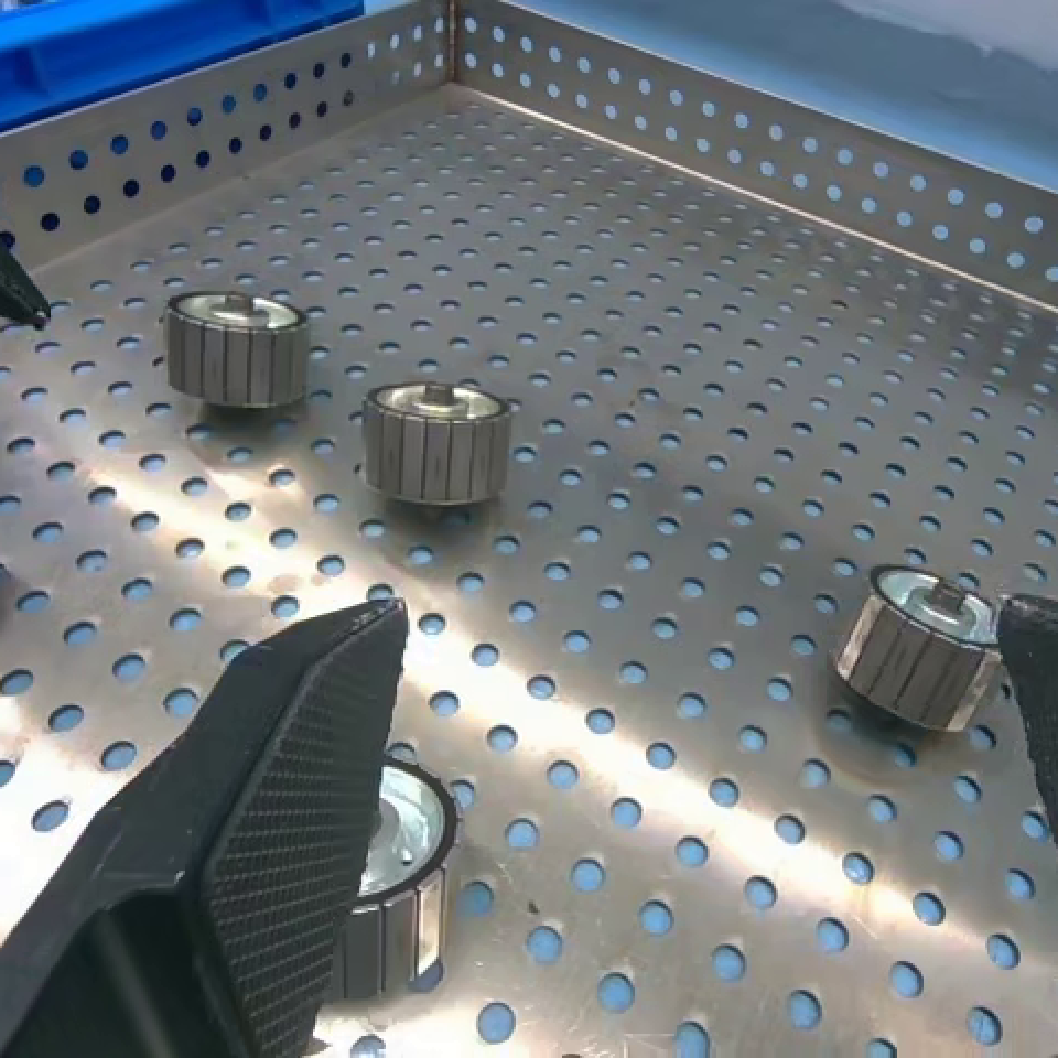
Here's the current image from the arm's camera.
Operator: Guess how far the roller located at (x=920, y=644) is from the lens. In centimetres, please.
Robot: ~19.3cm
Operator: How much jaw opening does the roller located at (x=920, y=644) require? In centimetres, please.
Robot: ~3.3cm
